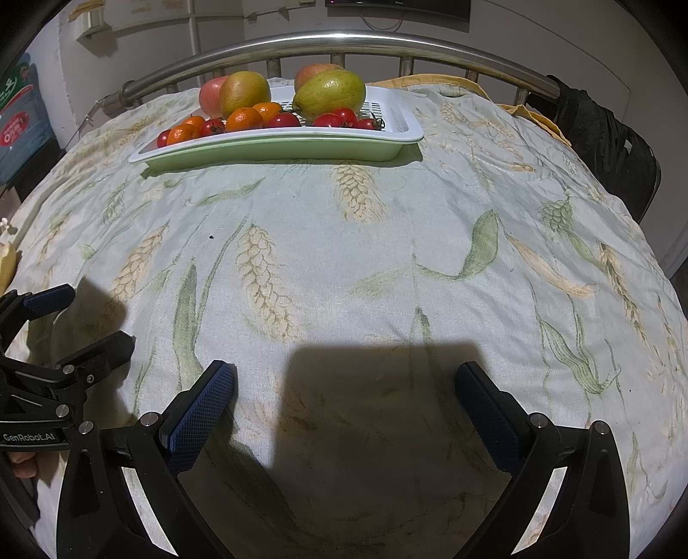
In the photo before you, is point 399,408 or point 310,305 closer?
point 399,408

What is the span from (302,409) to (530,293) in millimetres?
142

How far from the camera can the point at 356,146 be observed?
7.85 inches

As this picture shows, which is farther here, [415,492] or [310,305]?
[310,305]

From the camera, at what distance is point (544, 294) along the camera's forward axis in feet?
0.430

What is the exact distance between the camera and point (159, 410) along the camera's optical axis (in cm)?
9.2

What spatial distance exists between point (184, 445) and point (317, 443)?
0.051 metres

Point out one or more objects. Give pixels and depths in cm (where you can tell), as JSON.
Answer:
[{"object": "dark bag", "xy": [603, 142]}, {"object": "yellow cloth", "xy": [533, 116], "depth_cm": 36.1}]

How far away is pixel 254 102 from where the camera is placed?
0.248 metres

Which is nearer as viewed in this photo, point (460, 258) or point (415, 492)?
point (415, 492)

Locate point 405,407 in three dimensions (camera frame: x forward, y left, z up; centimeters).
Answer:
(9.9, -2.6, -5.0)

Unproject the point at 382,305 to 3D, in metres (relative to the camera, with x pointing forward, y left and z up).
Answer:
(0.128, -0.020, -0.009)

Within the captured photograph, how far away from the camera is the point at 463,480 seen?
7.7 cm

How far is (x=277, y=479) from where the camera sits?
80mm

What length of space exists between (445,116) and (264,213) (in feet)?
1.024

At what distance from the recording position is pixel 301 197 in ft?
0.602

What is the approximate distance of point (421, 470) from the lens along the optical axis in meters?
0.082

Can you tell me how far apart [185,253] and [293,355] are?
0.325 feet
